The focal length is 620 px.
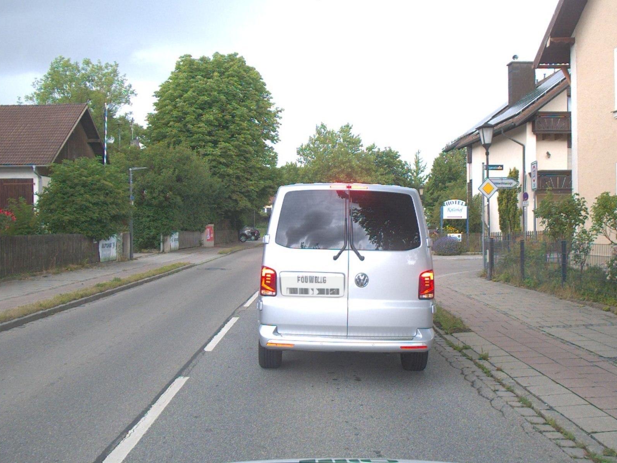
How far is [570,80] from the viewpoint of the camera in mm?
18585

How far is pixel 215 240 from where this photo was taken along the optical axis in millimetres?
48016

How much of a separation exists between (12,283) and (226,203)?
1218 inches

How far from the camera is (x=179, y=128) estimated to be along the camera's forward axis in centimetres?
4561

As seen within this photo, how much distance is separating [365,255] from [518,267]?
449 inches

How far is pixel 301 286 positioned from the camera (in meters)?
6.08

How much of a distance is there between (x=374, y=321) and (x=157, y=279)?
43.6 feet

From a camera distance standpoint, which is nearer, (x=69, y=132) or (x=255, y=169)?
(x=69, y=132)

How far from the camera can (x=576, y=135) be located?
18051 millimetres

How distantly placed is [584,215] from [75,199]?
15909 millimetres

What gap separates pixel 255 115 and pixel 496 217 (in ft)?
66.8

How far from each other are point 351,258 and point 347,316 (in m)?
0.54

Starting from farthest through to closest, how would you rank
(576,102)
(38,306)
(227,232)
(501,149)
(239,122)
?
(227,232) → (239,122) → (501,149) → (576,102) → (38,306)

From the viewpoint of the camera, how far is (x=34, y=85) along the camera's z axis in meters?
44.6

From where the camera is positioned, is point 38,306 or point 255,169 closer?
point 38,306

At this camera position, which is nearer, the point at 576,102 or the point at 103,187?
the point at 576,102

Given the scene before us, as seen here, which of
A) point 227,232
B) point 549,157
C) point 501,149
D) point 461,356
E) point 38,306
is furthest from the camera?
point 227,232

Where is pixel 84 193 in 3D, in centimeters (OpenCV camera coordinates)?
(-774, -126, 2161)

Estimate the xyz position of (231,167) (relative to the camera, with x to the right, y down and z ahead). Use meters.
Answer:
(-5.62, -4.47, 45.81)

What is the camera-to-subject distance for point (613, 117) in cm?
1616

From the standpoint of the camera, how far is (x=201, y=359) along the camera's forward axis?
24.0 ft

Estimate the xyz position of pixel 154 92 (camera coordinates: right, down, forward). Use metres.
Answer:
(-12.43, -10.62, 50.16)

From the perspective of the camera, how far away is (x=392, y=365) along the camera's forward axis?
6908 millimetres
